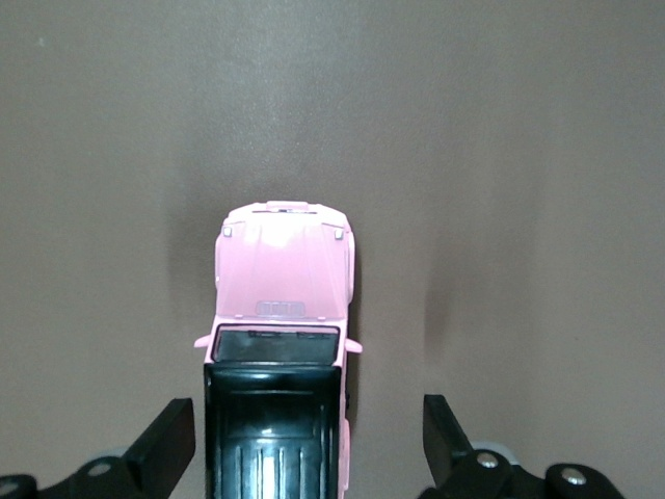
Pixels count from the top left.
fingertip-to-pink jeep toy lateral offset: left 0.009 m
